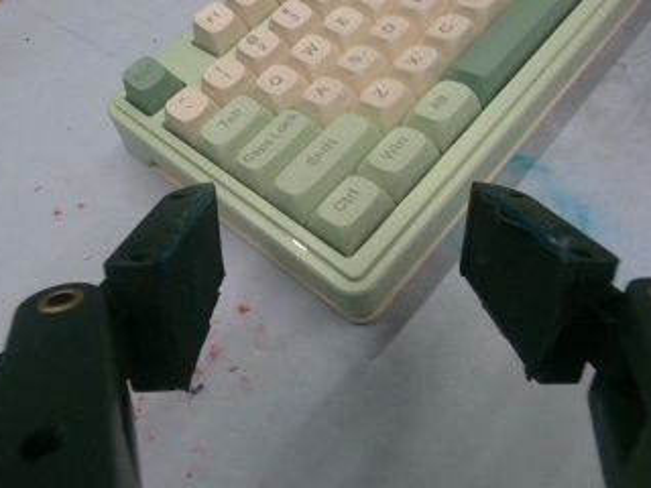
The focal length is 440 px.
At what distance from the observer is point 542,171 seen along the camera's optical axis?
15.6cm

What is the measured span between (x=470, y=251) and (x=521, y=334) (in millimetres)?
24

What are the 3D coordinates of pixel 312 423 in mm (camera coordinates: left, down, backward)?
(4, 53, -130)

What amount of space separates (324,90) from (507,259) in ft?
0.309

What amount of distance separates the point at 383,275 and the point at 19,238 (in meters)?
0.169

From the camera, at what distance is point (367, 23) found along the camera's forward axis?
6.73 inches

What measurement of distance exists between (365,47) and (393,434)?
131 millimetres

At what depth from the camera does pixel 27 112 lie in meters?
0.244

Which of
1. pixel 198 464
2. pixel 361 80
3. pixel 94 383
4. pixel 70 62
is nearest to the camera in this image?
pixel 94 383

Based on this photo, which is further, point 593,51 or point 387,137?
point 593,51

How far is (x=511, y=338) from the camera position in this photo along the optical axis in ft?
0.293

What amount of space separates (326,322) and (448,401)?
4.4cm

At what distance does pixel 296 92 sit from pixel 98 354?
124 millimetres

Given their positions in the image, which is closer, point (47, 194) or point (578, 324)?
point (578, 324)

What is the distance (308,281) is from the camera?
0.477 ft

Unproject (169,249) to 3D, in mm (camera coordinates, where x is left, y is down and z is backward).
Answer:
(28, 1, -78)

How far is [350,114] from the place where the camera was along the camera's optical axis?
147mm

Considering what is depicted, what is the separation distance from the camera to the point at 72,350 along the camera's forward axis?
6.3 cm

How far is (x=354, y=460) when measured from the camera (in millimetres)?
123

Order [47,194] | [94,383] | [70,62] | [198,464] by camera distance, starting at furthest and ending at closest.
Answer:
[70,62], [47,194], [198,464], [94,383]

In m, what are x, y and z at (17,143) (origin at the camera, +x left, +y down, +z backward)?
(0.165, -0.054, -0.232)

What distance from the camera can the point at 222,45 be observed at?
0.180 meters
